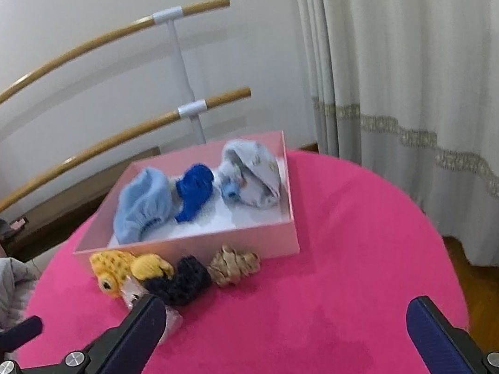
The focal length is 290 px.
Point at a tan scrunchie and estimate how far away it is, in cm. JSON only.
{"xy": [237, 268], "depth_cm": 26.9}
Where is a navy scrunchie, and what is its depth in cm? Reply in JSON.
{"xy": [183, 284], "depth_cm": 26.1}
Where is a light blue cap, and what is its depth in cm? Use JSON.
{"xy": [144, 205], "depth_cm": 34.9}
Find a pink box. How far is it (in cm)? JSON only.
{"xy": [241, 242], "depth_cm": 28.5}
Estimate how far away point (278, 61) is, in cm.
157.3
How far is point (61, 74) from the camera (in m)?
1.014
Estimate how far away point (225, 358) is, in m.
0.218
